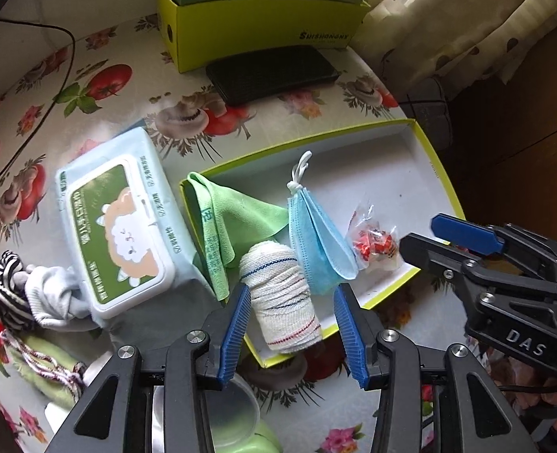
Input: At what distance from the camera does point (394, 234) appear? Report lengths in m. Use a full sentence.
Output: Relative to the camera, point (394, 234) sits at a depth of 0.228m.
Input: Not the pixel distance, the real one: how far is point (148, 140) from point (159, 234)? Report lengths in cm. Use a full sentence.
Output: Measured point to point, point (148, 140) and point (159, 234) are 7.5cm apart.
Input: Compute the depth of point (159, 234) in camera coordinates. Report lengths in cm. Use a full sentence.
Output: The z-distance from the camera to point (159, 234) is 13.2cm.
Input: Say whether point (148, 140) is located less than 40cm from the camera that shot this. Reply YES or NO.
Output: YES
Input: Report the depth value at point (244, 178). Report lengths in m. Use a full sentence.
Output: Point (244, 178) sits 0.209m from the camera.
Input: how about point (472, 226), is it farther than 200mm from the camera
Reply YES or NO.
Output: NO
